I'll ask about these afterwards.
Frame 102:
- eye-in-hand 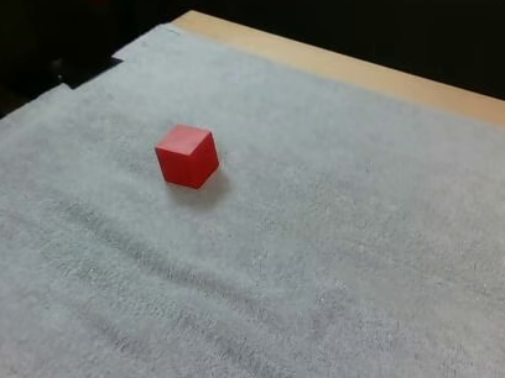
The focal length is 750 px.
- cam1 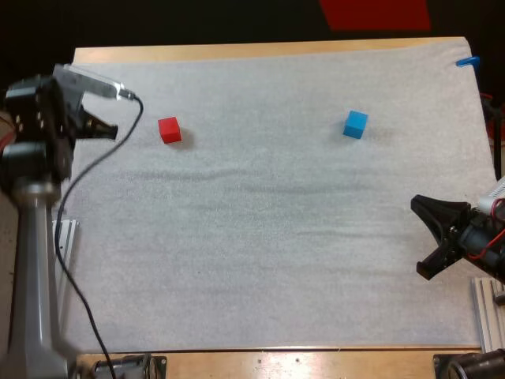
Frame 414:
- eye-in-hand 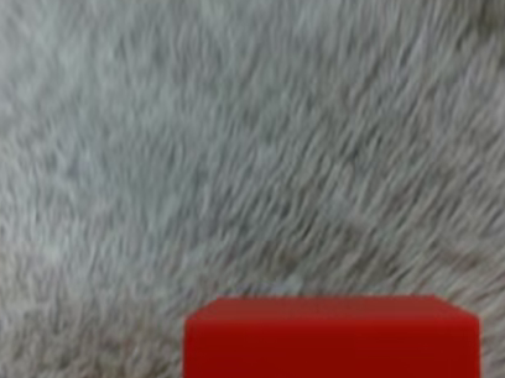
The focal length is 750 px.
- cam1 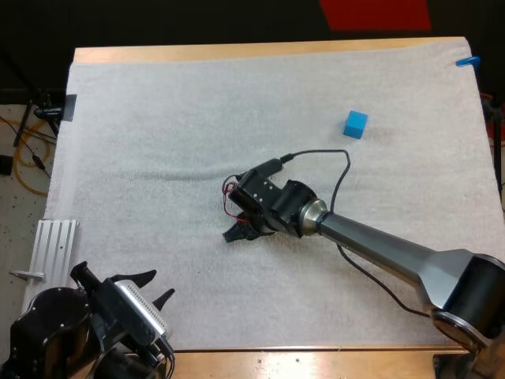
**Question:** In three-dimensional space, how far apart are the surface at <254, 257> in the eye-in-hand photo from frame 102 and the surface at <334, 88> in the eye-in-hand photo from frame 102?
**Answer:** 25.4 centimetres.

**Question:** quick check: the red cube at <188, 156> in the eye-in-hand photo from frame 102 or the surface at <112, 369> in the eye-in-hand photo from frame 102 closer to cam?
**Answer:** The surface at <112, 369> in the eye-in-hand photo from frame 102.

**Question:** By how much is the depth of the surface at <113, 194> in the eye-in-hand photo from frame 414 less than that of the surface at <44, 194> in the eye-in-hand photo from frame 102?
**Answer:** 53.3 centimetres.

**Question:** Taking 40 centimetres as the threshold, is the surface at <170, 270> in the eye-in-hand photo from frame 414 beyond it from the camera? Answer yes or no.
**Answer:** No.

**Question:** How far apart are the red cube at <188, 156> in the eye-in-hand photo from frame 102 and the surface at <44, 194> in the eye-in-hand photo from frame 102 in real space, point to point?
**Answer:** 14.8 centimetres.

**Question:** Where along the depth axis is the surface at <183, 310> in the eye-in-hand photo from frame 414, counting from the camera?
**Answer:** 17.5 centimetres.

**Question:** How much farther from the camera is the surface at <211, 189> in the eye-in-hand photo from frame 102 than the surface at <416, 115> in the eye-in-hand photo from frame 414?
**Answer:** 51.4 centimetres.

